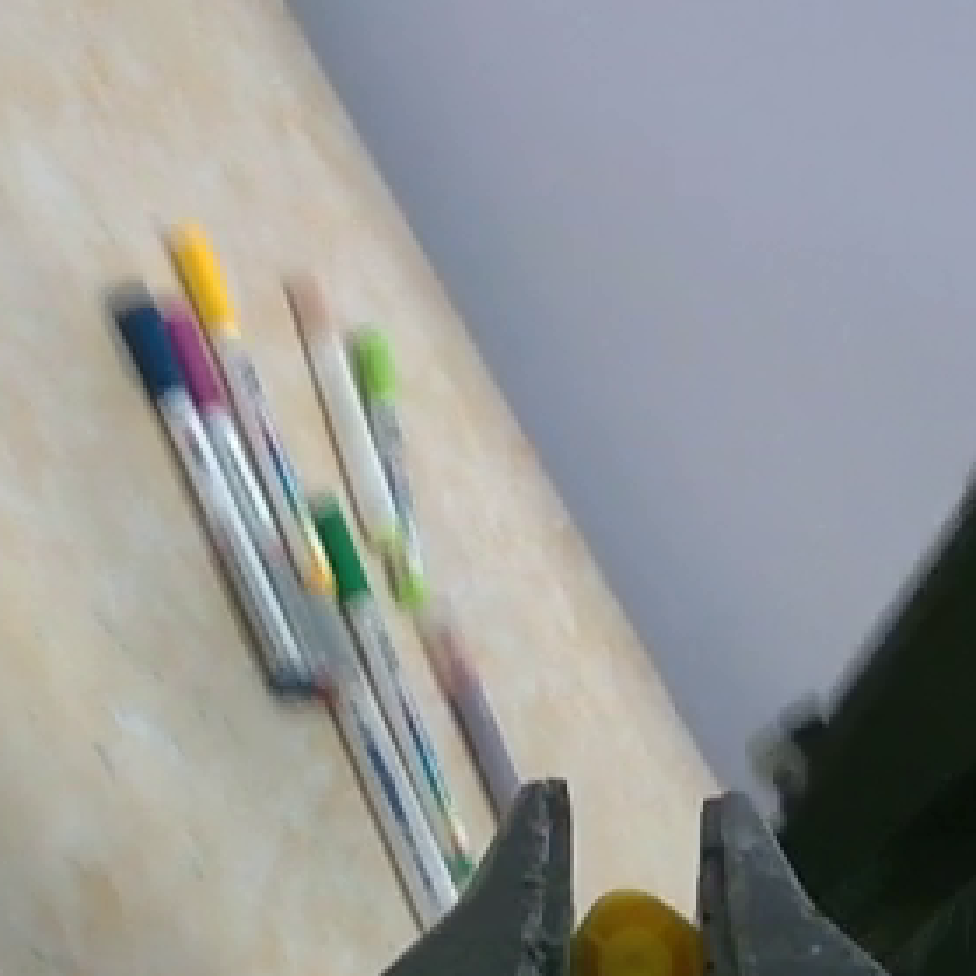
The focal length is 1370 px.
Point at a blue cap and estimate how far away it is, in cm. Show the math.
Pixel: (141, 327)
Edge pixels: (124, 292), (172, 389)
Span in the image = √((172 - 124)² + (389 - 292)²) = 108 px
Actual span ≈ 3.5 cm
Depth = focal length · actual span / span in the image = 1370 · 3.5 / 108 = 44.4 cm
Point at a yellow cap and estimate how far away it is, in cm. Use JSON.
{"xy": [194, 260], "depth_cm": 47.3}
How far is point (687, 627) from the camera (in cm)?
76.0
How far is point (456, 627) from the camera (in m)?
0.535
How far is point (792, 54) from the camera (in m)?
0.694
